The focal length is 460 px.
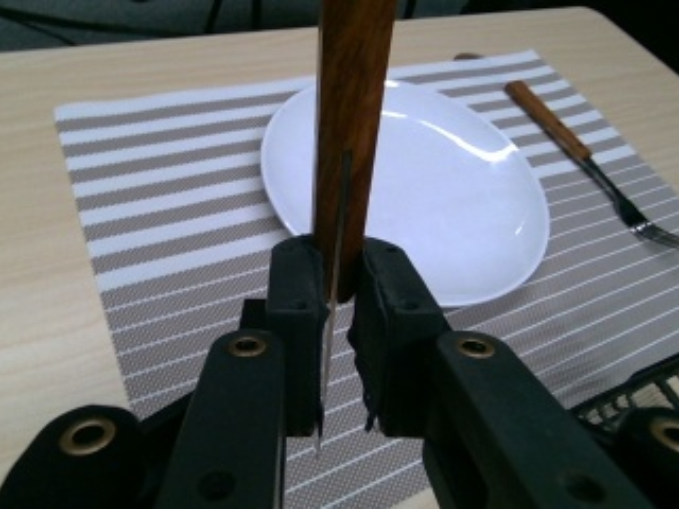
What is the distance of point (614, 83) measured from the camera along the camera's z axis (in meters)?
0.491

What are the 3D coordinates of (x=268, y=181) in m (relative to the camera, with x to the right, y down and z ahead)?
(-0.044, -0.045, 0.283)

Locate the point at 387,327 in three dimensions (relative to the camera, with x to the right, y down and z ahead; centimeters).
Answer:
(0.8, 1.2, 7.9)

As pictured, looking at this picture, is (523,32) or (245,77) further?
(523,32)

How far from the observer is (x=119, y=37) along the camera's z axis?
4.281 ft

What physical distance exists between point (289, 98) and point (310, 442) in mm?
231

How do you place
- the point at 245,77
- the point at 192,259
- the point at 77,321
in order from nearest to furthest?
1. the point at 77,321
2. the point at 192,259
3. the point at 245,77

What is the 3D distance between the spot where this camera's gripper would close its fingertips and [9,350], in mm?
189

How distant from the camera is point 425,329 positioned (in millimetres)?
79

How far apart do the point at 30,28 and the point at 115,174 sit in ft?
4.494

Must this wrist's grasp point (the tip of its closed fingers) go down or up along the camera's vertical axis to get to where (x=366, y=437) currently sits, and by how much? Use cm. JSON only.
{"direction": "down", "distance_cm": 8.4}

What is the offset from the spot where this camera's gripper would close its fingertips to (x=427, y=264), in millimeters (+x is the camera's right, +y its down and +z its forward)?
(55, -2, 181)

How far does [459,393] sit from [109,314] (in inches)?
8.42

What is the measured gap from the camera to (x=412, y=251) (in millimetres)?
298

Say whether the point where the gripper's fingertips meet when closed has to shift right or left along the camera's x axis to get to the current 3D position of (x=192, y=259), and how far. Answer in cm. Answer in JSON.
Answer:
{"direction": "left", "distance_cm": 8.4}

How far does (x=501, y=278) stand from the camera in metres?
0.291

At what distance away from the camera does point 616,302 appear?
324mm

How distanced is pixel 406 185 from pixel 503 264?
0.273 ft

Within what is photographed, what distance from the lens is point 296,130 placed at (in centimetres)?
32.4

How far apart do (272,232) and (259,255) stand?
0.065 feet

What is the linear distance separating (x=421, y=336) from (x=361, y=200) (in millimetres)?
29

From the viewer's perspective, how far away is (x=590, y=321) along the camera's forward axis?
12.17 inches

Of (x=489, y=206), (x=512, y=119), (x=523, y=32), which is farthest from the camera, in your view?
(x=523, y=32)

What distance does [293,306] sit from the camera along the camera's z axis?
7.8cm

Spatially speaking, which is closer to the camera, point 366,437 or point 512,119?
point 366,437

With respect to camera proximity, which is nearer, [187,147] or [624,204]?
[187,147]

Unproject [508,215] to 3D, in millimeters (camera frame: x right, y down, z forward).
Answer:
(116, -27, 332)
